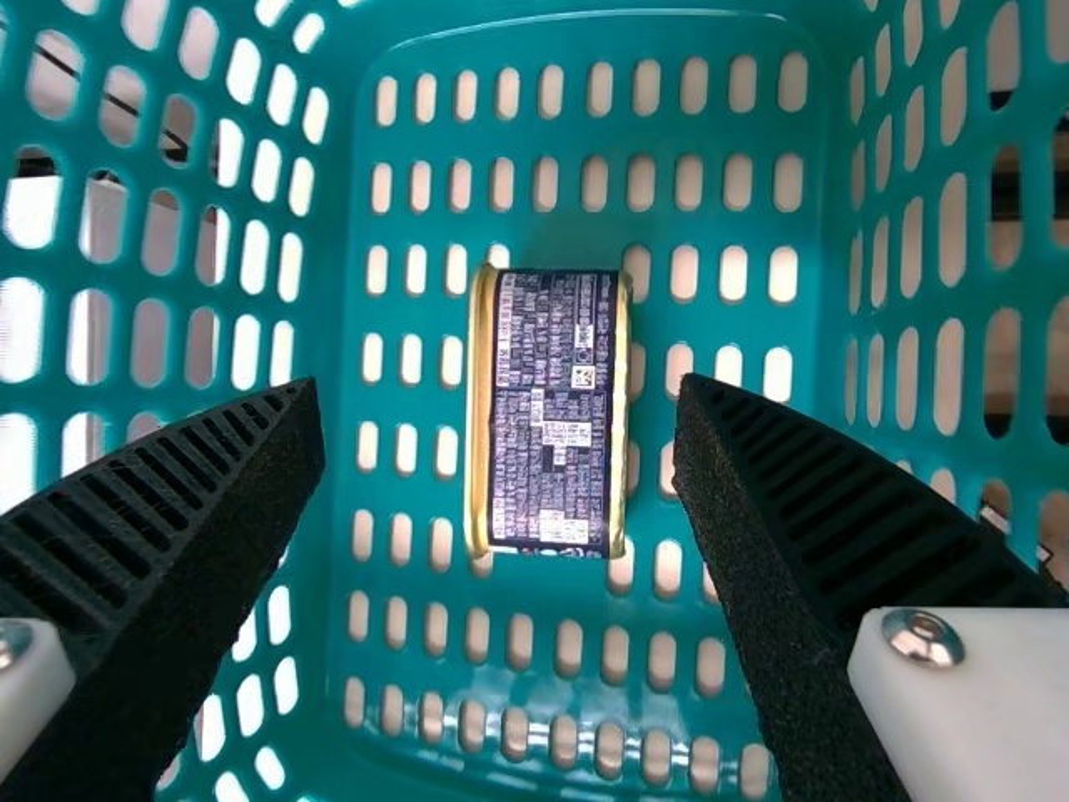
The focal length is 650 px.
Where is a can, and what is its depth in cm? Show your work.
Position in the image: (555, 415)
Endpoints: (548, 271), (548, 553)
Size in the image = 553 − 271 = 282 px
True size ≈ 9.0 cm
Depth = focal length × true size ÷ size in the image = 650 × 9.0 ÷ 282 = 20.7 cm
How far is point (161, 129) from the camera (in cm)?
18.8
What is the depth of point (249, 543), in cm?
10.5
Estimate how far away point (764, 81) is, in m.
0.24
